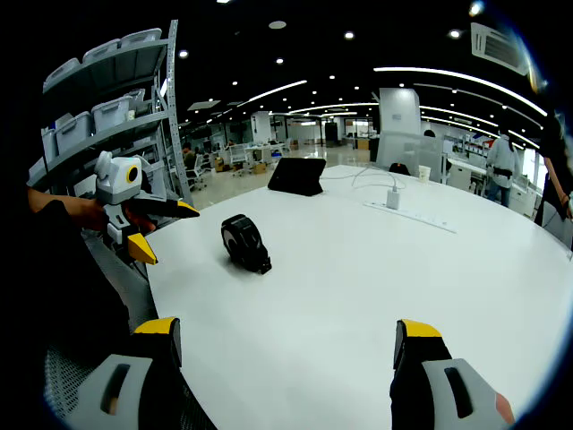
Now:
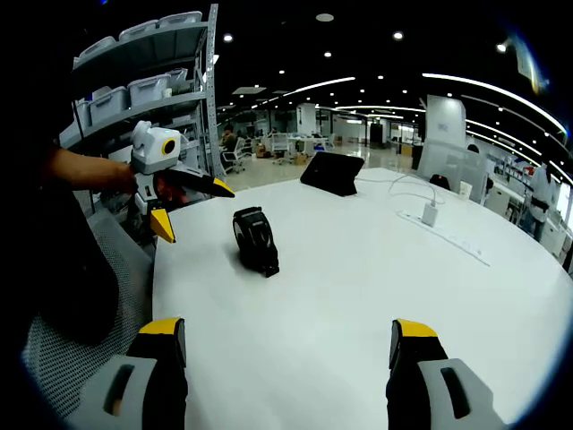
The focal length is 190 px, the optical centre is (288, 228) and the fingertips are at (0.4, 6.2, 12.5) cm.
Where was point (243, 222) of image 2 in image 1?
[234, 228]
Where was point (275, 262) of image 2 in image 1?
[266, 260]
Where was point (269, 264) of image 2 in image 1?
[262, 262]
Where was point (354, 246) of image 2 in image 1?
[331, 237]
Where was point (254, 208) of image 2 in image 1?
[239, 215]
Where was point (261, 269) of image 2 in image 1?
[256, 268]
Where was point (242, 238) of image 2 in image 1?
[233, 244]
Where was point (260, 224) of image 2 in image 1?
[250, 227]
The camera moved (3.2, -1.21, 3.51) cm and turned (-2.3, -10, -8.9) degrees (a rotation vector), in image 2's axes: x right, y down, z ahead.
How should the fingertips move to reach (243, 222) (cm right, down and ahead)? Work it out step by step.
In image 1: (234, 228)
Lens distortion: too large to triangulate
Depth: about 27.2 cm
Right of the camera = (x - centre x) * depth / focal length = (243 - 288) * 27.2 / 190 = -6.4 cm
Down from the camera = (y - centre y) * depth / focal length = (222 - 228) * 27.2 / 190 = -0.9 cm
From the fingertips = (right, down, depth) - fingertips = (-6.4, -0.9, 27.2) - (0.4, 6.2, 12.5) = (-6.8, -7.1, 14.7) cm
Between the fingers? no
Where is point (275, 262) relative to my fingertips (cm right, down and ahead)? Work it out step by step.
In image 1: (266, 260)
Lens distortion: small
With the camera's turn undone = (266, 260) rotated by (2.3, 10, 8.9) degrees = (295, 251)
Disparity in x = 295 - 275 = 20 px
Pixels from centre = 295 - 288 = 7 px
Depth = (focal length * move right - pixels from centre * move ahead) / disparity = (190 * 3.2 - 7 * 3.51) / 20 = (608 - 24.57) / 20 = 583.43 / 20 = 29.2 cm
Right of the camera = (x - centre x) * depth / focal length = (275 - 288) * 29.2 / 190 = -2.0 cm
Down from the camera = (y - centre y) * depth / focal length = (262 - 228) * 29.2 / 190 = 5.2 cm
From the fingertips = (right, down, depth) - fingertips = (-2.0, 5.2, 29.2) - (0.4, 6.2, 12.5) = (-2.4, -1.0, 16.7) cm
Between the fingers? no
